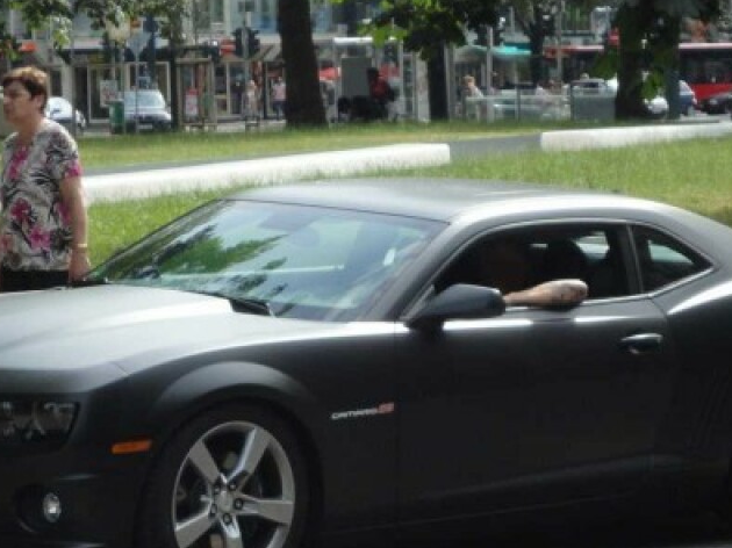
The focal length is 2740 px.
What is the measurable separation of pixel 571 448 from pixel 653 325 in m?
0.63

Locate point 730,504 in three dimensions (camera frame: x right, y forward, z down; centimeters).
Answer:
(144, 1081, 91)

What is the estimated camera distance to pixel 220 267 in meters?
10.2

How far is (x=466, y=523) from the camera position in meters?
9.93

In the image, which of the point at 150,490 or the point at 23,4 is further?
the point at 23,4

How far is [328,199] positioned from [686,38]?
1052cm

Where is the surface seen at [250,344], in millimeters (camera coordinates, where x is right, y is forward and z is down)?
(-393, 9332, 239)

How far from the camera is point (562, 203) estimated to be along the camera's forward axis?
35.0 feet

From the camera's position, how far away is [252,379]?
30.2 feet

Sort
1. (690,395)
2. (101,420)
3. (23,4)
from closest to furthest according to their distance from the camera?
(101,420) < (690,395) < (23,4)

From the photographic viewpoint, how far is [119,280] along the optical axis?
413 inches

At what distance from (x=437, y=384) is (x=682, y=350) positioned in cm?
119

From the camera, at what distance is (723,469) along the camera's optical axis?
420 inches

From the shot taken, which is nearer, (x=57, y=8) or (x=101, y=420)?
(x=101, y=420)

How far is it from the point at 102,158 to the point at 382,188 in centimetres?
3243

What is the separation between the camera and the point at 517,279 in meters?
10.4

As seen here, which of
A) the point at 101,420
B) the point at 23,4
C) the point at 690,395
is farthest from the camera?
the point at 23,4

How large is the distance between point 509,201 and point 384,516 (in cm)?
150

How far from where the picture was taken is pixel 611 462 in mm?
10301

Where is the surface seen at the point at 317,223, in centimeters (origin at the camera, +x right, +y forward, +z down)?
(-18, 1030, -19)

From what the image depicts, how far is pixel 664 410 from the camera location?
1044 cm

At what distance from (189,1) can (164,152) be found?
1039 inches

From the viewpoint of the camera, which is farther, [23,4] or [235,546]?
[23,4]
